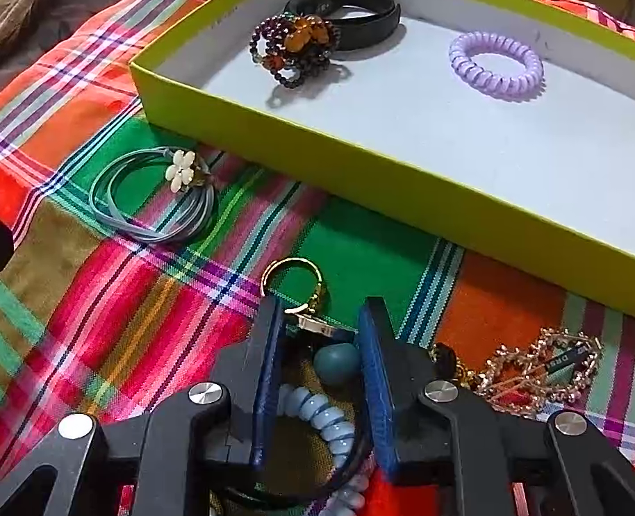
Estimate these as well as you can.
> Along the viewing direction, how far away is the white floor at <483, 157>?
16.1 centimeters from the camera.
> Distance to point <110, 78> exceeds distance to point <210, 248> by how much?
5.4 centimeters, approximately.
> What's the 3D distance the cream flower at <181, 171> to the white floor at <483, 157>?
Roughly 11.8 centimeters.
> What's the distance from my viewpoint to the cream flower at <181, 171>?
Looks like 14.9 centimeters.
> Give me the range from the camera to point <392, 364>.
Point <392, 364> sits about 9.3 centimeters away.
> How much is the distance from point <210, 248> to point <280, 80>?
The distance is about 8.4 centimeters.
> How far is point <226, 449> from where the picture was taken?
About 7.3 centimeters from the camera.
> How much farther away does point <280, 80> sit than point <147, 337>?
Approximately 4.8 centimeters.
